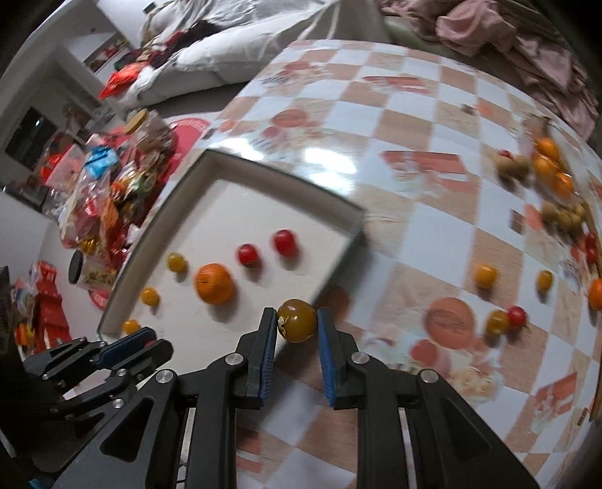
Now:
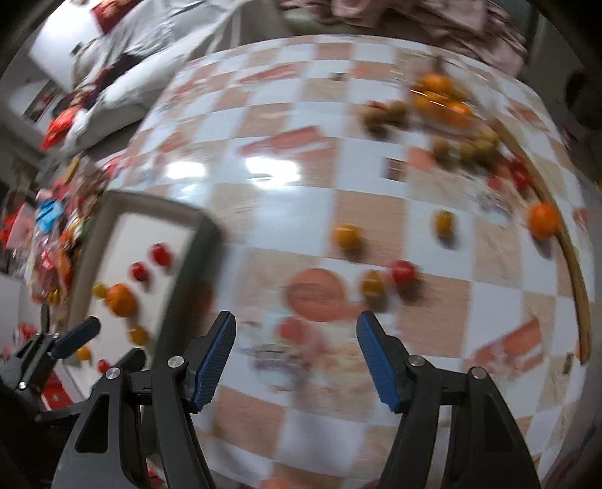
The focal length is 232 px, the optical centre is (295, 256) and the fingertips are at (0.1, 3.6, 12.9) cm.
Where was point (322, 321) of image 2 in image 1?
[450, 348]
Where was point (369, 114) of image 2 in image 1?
[503, 162]
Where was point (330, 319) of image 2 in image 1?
[457, 347]
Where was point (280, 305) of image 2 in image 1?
[420, 327]
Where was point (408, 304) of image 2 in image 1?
[510, 344]
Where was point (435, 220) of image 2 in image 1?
[539, 277]
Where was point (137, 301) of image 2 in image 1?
[237, 289]
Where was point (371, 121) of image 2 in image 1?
[504, 170]
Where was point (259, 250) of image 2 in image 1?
[406, 268]
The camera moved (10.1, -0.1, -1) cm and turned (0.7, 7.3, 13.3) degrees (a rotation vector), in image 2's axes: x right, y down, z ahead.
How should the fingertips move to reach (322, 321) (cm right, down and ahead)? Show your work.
Match in image 1: (450, 348)
Lens distortion: too large to triangulate
Estimated depth ≈ 17.2 cm
Right of the camera = (x − centre x) × depth / focal length = (322 − 295) × 17.2 / 232 = 2.0 cm
Down from the camera = (y − centre y) × depth / focal length = (321 − 256) × 17.2 / 232 = 4.8 cm
Offset = (right, down, depth) − fingertips = (2.0, 4.8, 17.2) − (0.1, 3.6, 12.9) = (1.9, 1.2, 4.3) cm
Is that point where the fingertips would close? no
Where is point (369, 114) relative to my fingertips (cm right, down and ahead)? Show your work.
Match in image 1: (503, 162)
Lens distortion: too large to triangulate
Estimated depth ≈ 18.8 cm
Right of the camera ≈ 7.3 cm
Down from the camera ≈ -14.0 cm
Offset = (right, down, depth) − fingertips = (7.3, -14.0, 18.8) − (0.1, 3.6, 12.9) = (7.2, -17.6, 5.9) cm
Is that point where the fingertips would close? no
